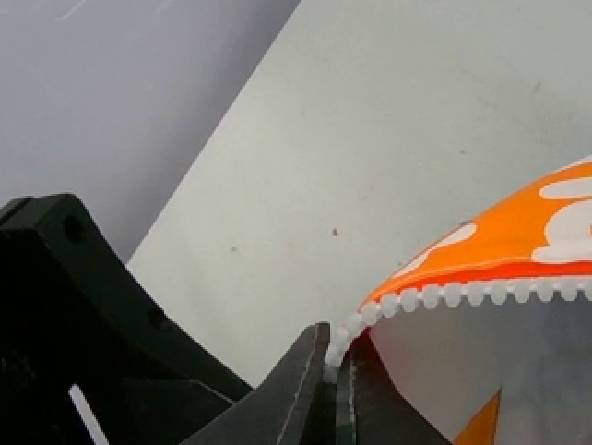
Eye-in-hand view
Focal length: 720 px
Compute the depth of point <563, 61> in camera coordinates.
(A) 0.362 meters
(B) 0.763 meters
(A)

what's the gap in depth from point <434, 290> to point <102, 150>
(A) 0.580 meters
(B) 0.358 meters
(A)

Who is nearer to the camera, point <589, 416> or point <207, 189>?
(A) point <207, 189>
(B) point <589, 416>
(B)

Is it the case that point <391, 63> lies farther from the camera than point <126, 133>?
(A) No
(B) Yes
(A)

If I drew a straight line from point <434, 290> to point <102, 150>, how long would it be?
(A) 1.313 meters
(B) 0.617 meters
(B)

